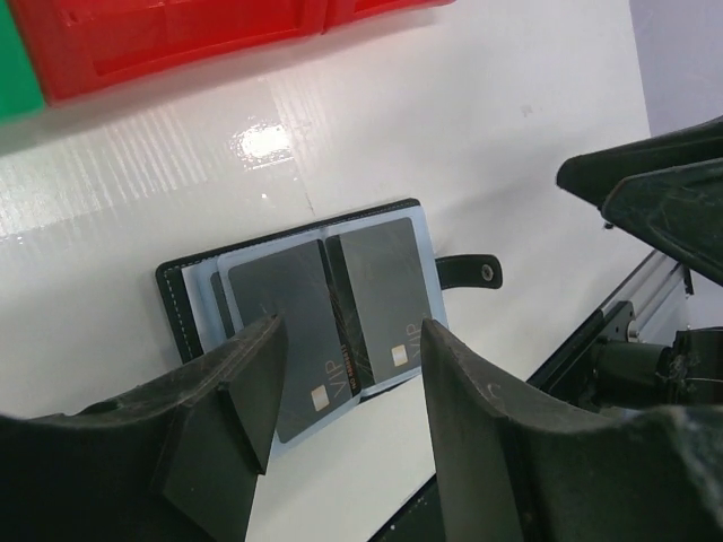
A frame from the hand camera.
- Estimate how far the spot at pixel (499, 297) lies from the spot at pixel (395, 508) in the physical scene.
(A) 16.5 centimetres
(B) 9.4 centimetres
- A
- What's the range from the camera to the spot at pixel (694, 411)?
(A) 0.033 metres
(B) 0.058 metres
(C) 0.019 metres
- A
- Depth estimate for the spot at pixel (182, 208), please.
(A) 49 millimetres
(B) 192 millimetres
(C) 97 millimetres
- B
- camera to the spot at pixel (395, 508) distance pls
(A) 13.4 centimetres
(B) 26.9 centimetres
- B
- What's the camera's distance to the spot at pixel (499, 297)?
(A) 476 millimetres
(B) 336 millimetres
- B
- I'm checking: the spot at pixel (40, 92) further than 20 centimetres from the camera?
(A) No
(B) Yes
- A
